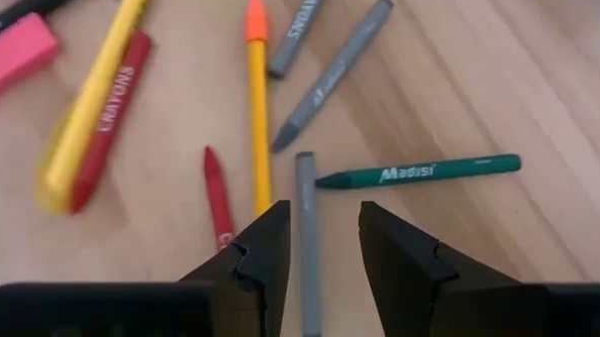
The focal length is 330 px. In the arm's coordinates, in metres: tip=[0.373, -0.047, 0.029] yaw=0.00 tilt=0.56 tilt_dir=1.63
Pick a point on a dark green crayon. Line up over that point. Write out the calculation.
Dark green crayon: at (375, 177)
Going straight down, the gripper lands at: (325, 215)
Gap right in the picture ~ 0.022 m
Gap up in the picture ~ 0.016 m
Picture right, in the arm's axes = (cos(yaw), sin(yaw)) = (cos(0.00), sin(0.00)) = (1.000, 0.000)
Picture up, in the arm's axes = (-sin(yaw), cos(yaw)) = (0.000, 1.000)
Move = gap right * picture right + gap up * picture up = 0.022 * (1.000, 0.000) + 0.016 * (0.000, 1.000) = (0.022, 0.016) m
Goal = tip + move = (0.373, -0.047) + (0.022, 0.016) = (0.395, -0.031) m
Length of the move = sqrt(0.022**2 + 0.016**2) = 0.027 m
Lined up before the move (within 0.02 m)? 0.027 >= 0.02, so no
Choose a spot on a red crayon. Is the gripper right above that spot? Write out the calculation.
Red crayon: at (128, 74)
Going straight down, the gripper lands at: (325, 215)
Gap right in the picture ~ -0.089 m
Gap up in the picture ~ 0.064 m
Picture right, in the arm's axes = (cos(yaw), sin(yaw)) = (cos(0.00), sin(0.00)) = (1.000, 0.000)
Picture up, in the arm's axes = (-sin(yaw), cos(yaw)) = (0.000, 1.000)
Move = gap right * picture right + gap up * picture up = -0.089 * (1.000, 0.000) + 0.064 * (0.000, 1.000) = (-0.089, 0.064) m
Goal = tip + move = (0.373, -0.047) + (-0.089, 0.064) = (0.284, 0.017) m
Length of the move = sqrt((-0.089)**2 + 0.064**2) = 0.110 m
Lined up (within 0.02 m)? 0.110 >= 0.02, so no
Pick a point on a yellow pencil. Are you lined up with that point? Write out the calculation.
Yellow pencil: at (256, 15)
Going straight down, the gripper lands at: (325, 215)
Gap right in the picture ~ -0.031 m
Gap up in the picture ~ 0.090 m
Picture right, in the arm's axes = (cos(yaw), sin(yaw)) = (cos(0.00), sin(0.00)) = (1.000, 0.000)
Picture up, in the arm's axes = (-sin(yaw), cos(yaw)) = (0.000, 1.000)
Move = gap right * picture right + gap up * picture up = -0.031 * (1.000, 0.000) + 0.090 * (0.000, 1.000) = (-0.031, 0.090) m
Goal = tip + move = (0.373, -0.047) + (-0.031, 0.090) = (0.342, 0.043) m
Length of the move = sqrt((-0.031)**2 + 0.090**2) = 0.095 m
Lined up (within 0.02 m)? 0.095 >= 0.02, so no
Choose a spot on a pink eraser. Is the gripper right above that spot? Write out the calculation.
Pink eraser: at (22, 49)
Going straight down, the gripper lands at: (325, 215)
Gap right in the picture ~ -0.140 m
Gap up in the picture ~ 0.076 m
Picture right, in the arm's axes = (cos(yaw), sin(yaw)) = (cos(0.00), sin(0.00)) = (1.000, 0.000)
Picture up, in the arm's axes = (-sin(yaw), cos(yaw)) = (0.000, 1.000)
Move = gap right * picture right + gap up * picture up = -0.140 * (1.000, 0.000) + 0.076 * (0.000, 1.000) = (-0.140, 0.076) m
Goal = tip + move = (0.373, -0.047) + (-0.140, 0.076) = (0.233, 0.029) m
Length of the move = sqrt((-0.140)**2 + 0.076**2) = 0.159 m
Lined up (within 0.02 m)? 0.159 >= 0.02, so no
